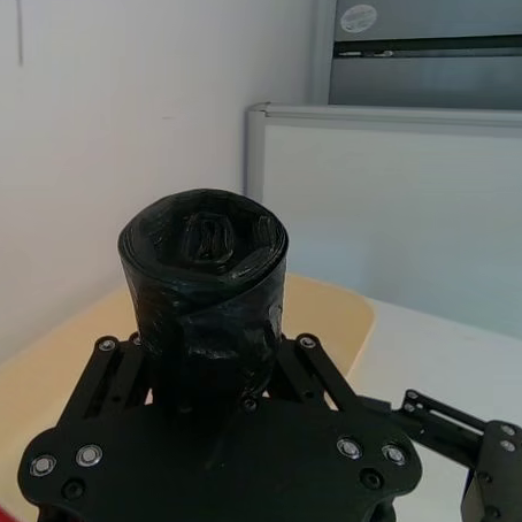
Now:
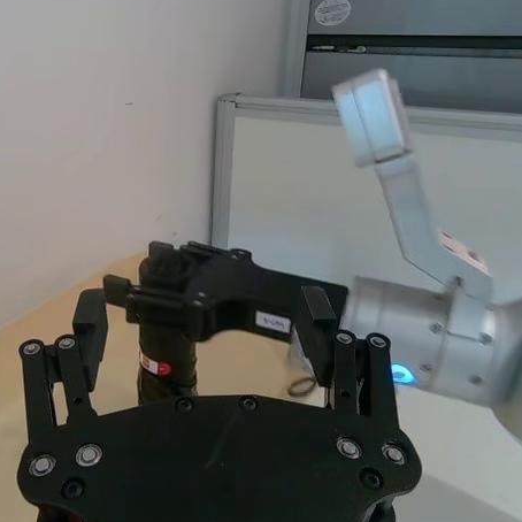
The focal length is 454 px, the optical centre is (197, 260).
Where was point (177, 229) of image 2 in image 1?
hidden
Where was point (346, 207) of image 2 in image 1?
[377, 209]
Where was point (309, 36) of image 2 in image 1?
[336, 43]
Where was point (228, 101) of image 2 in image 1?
[258, 111]
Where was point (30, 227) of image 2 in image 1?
[81, 235]
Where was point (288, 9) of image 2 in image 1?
[314, 19]
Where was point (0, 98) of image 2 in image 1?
[56, 120]
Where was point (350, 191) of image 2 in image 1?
[380, 193]
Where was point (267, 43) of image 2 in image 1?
[294, 52]
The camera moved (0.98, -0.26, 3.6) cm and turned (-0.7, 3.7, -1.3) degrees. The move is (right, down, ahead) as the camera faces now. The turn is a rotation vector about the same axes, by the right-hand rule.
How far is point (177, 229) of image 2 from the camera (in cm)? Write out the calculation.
Match in image 1: hidden, so can't triangulate
Estimated depth: about 72.8 cm
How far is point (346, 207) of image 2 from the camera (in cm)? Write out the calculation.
Match in image 1: (377, 209)
Lens distortion: small
Without the rotation = (377, 209) rotated by (0.7, -3.7, 1.3) degrees = (345, 208)
Parallax in x = 345 - 346 = -1 px, too small to triangulate
Estimated depth: about 69.5 cm
